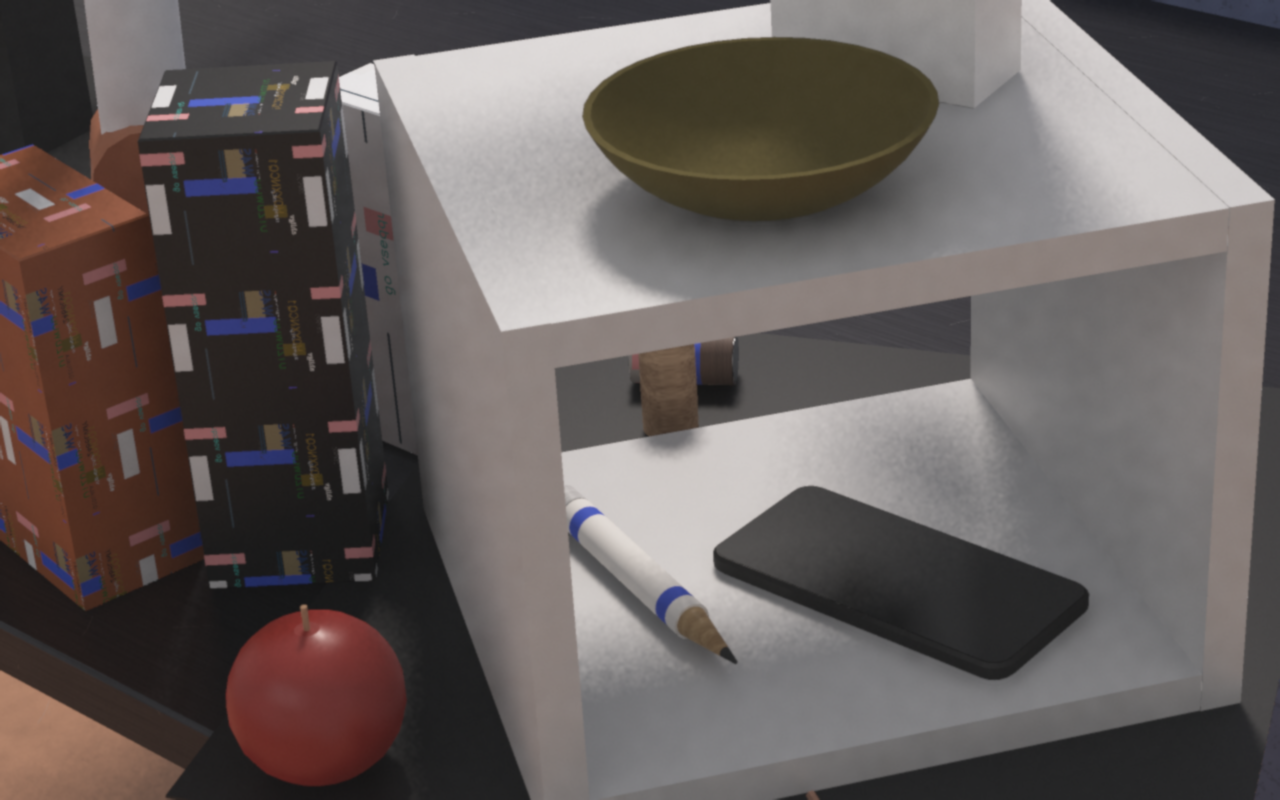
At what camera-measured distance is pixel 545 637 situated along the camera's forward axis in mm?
943

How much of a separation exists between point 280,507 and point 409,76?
0.633 feet

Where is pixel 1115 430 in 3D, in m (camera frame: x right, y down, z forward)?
(0.191, 0.012, 1.074)

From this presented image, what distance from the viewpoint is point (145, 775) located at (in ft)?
6.70

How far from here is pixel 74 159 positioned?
1.54 meters

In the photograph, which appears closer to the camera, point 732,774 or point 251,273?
point 732,774

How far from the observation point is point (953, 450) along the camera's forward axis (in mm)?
1185

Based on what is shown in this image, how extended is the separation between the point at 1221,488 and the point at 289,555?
0.40 metres

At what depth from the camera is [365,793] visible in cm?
102.1

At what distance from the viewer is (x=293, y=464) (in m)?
1.12

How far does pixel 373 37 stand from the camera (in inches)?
67.08

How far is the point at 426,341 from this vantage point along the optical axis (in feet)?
3.55

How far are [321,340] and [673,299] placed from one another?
0.24 meters

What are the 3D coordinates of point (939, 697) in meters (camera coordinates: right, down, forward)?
(0.115, 0.114, 1.026)

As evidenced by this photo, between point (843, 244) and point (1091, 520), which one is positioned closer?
point (843, 244)

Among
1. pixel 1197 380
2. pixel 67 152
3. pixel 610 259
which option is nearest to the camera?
pixel 610 259

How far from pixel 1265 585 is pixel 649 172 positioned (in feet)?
1.17
